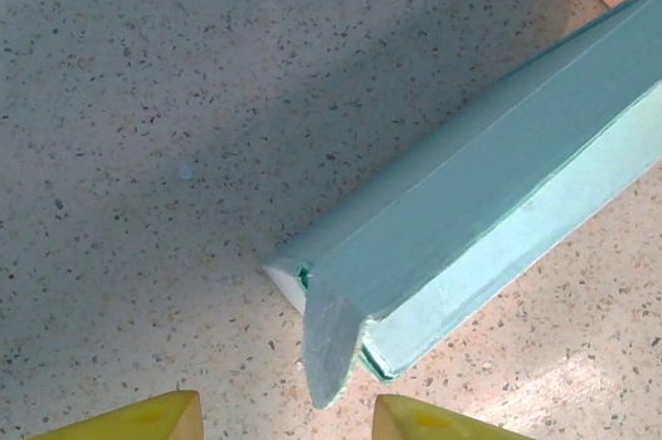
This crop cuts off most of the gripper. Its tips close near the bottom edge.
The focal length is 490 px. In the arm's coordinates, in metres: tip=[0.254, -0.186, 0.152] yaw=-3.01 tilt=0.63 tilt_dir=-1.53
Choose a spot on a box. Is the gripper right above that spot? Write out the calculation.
Box: pixel (495, 179)
Going straight down, the gripper lands at: (270, 360)
Offset right in the picture ≈ 0.062 m
Offset up in the picture ≈ 0.058 m
Picture right, in the arm's axes = (cos(yaw), sin(yaw)) = (cos(-3.01), sin(-3.01)) = (-0.991, -0.131)
Picture up, in the arm's axes = (-sin(yaw), cos(yaw)) = (0.131, -0.991)
Move = offset right × picture right + offset up × picture up = 0.062 × (-0.991, -0.131) + 0.058 × (0.131, -0.991) = (-0.054, -0.066) m
Goal = tip + move = (0.254, -0.186) + (-0.054, -0.066) = (0.200, -0.252) m
Distance to move = √((-0.054)² + (-0.066)²) = 0.085 m
Lined up (within 0.02 m)? 0.085 ≥ 0.02, so no
